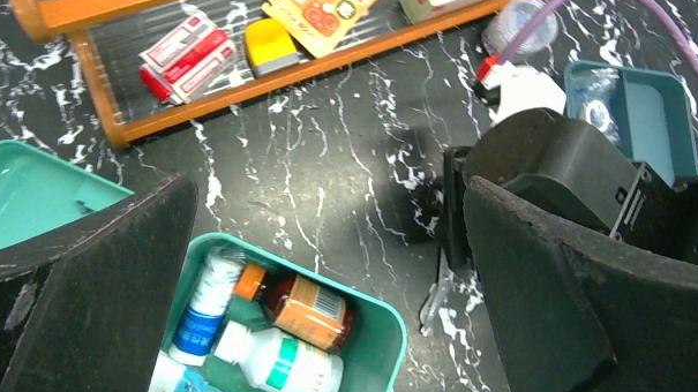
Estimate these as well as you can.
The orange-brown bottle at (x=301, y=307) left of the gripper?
yep
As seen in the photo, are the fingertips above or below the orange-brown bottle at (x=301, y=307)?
above
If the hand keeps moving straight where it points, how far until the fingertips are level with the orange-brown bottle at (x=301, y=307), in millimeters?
40
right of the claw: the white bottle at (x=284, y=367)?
nope
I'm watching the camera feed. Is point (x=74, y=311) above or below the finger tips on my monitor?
below
